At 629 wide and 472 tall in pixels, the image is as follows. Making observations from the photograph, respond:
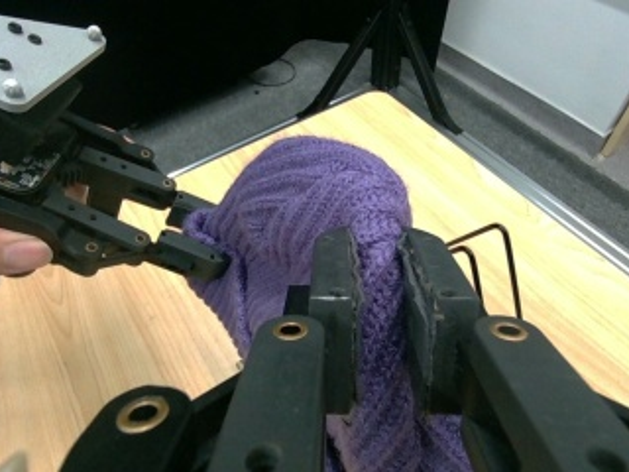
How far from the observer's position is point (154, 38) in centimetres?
131.9

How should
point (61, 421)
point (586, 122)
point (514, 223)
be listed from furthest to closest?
point (586, 122), point (514, 223), point (61, 421)

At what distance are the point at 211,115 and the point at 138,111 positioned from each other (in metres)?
0.25

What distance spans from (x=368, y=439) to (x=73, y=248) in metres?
0.17

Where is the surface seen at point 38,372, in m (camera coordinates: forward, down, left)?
(0.383, 0.119, 0.240)

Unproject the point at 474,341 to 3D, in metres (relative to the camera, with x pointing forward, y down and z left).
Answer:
(0.069, 0.017, -0.027)

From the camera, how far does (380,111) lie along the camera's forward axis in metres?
0.58

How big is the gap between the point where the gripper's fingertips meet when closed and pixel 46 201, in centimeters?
16.6

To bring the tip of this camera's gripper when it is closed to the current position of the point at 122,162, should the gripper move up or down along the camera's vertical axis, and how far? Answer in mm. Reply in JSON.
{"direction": "up", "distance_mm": 49}

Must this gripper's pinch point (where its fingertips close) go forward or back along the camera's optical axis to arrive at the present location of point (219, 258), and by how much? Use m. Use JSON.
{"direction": "forward", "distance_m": 0.111}

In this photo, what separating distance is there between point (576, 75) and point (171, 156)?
1315mm

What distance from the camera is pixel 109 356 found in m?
0.39

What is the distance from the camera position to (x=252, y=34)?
4.946 ft

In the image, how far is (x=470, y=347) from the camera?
0.232 ft

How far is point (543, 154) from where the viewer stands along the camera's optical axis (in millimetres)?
1336

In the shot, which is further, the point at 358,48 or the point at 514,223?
the point at 358,48

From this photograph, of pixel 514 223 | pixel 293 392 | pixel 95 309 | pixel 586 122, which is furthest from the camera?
pixel 586 122

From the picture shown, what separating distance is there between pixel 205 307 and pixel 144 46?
46.55 inches

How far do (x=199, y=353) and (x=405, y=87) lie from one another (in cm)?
144.9

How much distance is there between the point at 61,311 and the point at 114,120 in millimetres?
1188

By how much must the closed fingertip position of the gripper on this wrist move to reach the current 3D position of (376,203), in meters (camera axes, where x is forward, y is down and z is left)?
(0.020, -0.019, -0.004)

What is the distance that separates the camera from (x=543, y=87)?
4.484 ft

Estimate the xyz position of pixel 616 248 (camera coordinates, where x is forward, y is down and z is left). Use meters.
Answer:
(1.089, 0.034, -0.807)

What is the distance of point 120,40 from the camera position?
1264 millimetres

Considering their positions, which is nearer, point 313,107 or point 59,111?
point 59,111

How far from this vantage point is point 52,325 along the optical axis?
1.348 feet

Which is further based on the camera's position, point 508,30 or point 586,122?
point 508,30
